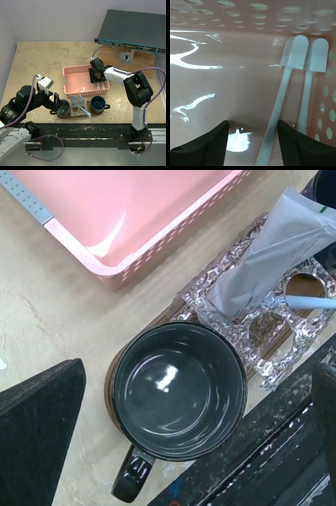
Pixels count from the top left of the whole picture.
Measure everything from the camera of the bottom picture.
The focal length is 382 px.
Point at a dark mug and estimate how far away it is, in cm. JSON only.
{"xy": [176, 392], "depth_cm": 32.5}
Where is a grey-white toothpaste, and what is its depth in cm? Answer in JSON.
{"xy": [278, 251], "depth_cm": 20.8}
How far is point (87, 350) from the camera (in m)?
0.349
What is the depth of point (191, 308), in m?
0.277
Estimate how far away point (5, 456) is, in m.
0.092
